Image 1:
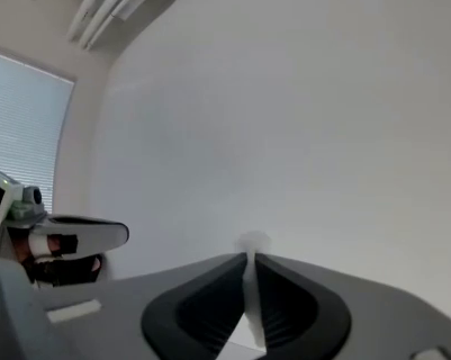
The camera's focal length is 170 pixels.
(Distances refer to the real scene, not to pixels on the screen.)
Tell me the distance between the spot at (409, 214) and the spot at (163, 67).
1.065 m
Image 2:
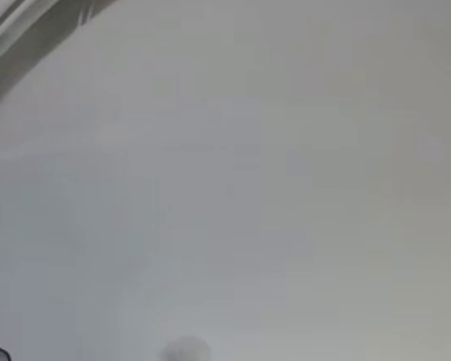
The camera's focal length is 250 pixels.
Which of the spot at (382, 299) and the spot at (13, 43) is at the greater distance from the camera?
The spot at (13, 43)
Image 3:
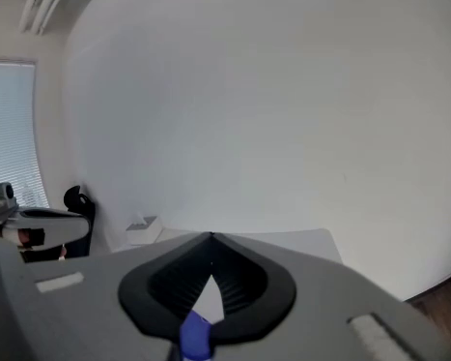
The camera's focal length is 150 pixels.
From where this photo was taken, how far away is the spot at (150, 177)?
0.569 m
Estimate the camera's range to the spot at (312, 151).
0.364 m
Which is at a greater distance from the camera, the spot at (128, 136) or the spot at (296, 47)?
The spot at (128, 136)
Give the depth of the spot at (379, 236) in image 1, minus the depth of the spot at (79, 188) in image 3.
-0.540 m
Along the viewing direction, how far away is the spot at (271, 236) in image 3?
0.464 m
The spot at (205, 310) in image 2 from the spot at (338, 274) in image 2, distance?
0.266 m
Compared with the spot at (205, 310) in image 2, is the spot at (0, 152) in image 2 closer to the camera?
Nope
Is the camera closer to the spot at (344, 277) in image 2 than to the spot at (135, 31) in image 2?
Yep
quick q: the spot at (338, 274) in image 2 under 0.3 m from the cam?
Nope
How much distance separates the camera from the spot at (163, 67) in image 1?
0.742 m
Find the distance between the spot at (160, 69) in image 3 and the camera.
0.408 m
